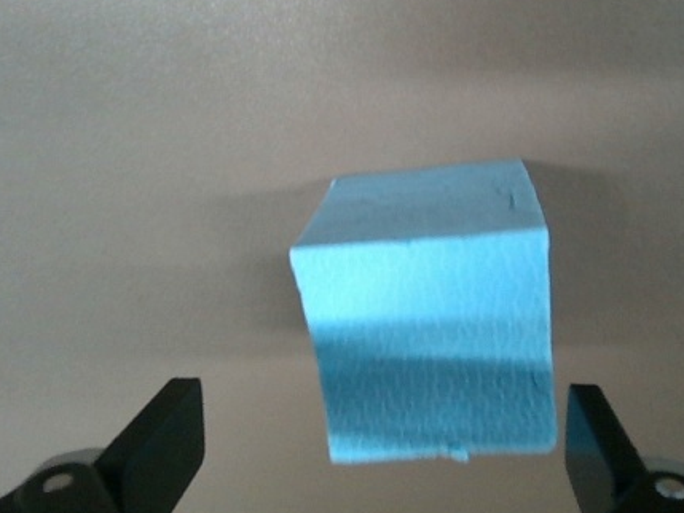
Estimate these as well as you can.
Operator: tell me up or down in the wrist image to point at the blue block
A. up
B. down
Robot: A. up
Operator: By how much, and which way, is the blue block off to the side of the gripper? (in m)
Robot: right 0.010m
